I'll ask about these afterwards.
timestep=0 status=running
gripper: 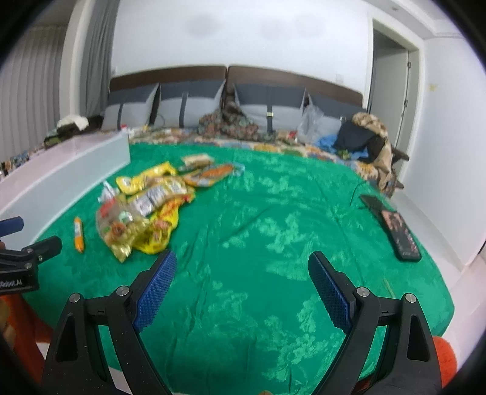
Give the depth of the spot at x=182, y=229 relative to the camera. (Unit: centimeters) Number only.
30

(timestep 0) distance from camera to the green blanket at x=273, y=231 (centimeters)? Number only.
32

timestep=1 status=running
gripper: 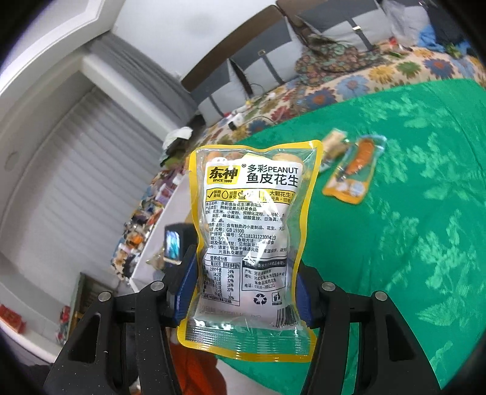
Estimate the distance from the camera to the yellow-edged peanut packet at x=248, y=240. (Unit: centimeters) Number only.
9

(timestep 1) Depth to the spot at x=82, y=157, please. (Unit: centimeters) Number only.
213

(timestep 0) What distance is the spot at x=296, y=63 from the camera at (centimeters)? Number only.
127

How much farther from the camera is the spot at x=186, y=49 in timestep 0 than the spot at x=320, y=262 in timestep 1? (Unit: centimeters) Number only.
97

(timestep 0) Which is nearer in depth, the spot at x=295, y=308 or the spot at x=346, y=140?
spot at x=295, y=308

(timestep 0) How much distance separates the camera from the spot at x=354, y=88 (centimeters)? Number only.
131

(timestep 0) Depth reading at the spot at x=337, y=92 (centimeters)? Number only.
131

